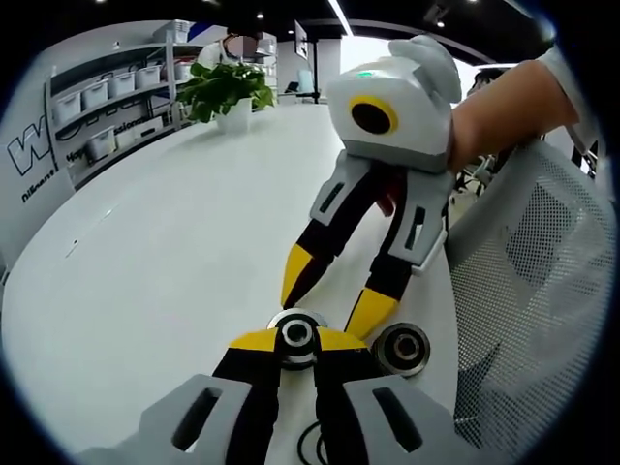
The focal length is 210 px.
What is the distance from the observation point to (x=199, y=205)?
276 millimetres

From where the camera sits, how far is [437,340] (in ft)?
0.421

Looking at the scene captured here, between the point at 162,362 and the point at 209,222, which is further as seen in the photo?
the point at 209,222

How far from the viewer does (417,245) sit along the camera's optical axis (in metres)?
0.106

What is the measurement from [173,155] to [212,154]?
0.182 meters

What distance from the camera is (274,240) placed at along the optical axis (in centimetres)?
21.9

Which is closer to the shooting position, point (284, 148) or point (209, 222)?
point (209, 222)

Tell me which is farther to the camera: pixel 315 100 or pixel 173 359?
pixel 315 100

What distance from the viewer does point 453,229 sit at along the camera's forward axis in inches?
8.54

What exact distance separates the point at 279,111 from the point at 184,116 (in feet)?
5.797

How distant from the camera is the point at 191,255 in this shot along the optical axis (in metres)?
0.201

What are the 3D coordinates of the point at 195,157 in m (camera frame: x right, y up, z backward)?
(-0.297, 0.210, -0.465)

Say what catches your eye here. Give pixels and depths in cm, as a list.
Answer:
- wheel [296,334]: 12.4 cm

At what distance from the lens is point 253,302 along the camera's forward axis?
0.161 m

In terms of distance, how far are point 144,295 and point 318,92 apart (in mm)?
2098

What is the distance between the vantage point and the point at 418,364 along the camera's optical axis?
0.102 meters

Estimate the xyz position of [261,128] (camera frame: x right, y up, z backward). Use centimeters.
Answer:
(-16.8, 40.0, -67.9)

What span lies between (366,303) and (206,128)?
1.046 m
